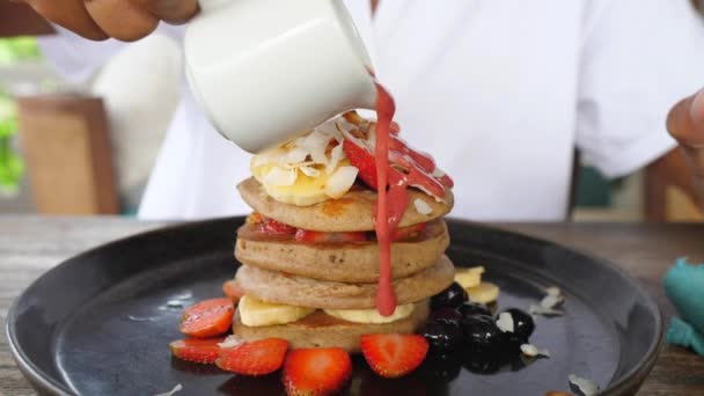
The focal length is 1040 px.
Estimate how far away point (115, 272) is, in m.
0.534
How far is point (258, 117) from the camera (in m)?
0.407
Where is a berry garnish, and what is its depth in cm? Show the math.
Location: (254, 357)
Edge pixels: (215, 364), (287, 349)
Span in pixels = sqrt((287 - 215)^2 + (364 - 349)^2) = 74 px
Real span: about 3.2 cm
Distance = focal length * real span / span in pixels = 1040 * 3.2 / 74 = 45.0 cm
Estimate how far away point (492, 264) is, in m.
0.571
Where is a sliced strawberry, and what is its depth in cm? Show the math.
Location: (329, 236)
Edge pixels: (295, 236), (366, 237)
Span in pixels = sqrt((366 - 295)^2 + (237 - 236)^2) = 71 px
Real span: about 3.2 cm
Distance = focal length * real span / span in pixels = 1040 * 3.2 / 71 = 46.9 cm
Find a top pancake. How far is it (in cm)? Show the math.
Location: (339, 210)
Edge pixels: (242, 198), (446, 212)
Span in pixels = sqrt((446 - 242)^2 + (212 - 198)^2) = 204 px
Real span: about 9.1 cm
Distance = focal length * real span / span in pixels = 1040 * 9.1 / 204 = 46.4 cm
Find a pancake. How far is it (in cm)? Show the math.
Location: (339, 291)
Edge pixels: (242, 288), (453, 279)
Span in pixels = sqrt((453 - 242)^2 + (288 - 279)^2) = 211 px
Real span: about 9.6 cm
Distance = focal length * real span / span in pixels = 1040 * 9.6 / 211 = 47.3 cm
